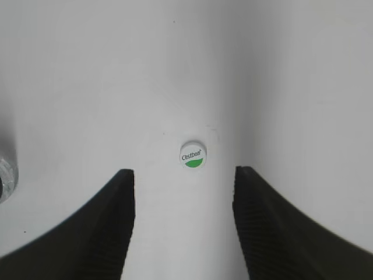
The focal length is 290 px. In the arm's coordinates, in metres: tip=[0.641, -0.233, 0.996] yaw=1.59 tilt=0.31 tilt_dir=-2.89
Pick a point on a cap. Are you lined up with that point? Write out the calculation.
Cap: at (192, 153)
Going straight down, the gripper lands at: (194, 128)
Error right in the picture: about -0.003 m
Error up in the picture: about -0.028 m
Picture right, in the arm's axes = (cos(yaw), sin(yaw)) = (cos(1.59), sin(1.59)) = (-0.019, 1.000)
Picture up, in the arm's axes = (-sin(yaw), cos(yaw)) = (-1.000, -0.019)
Move = error right * picture right + error up * picture up = -0.003 * (-0.019, 1.000) + (-0.028) * (-1.000, -0.019) = (0.028, -0.002) m
New position = tip + move = (0.641, -0.233) + (0.028, -0.002) = (0.669, -0.235) m
Distance to move = sqrt(0.028^2 + (-0.002)^2) = 0.028 m
Lined up (within 0.02 m)? 0.028 >= 0.02, so no
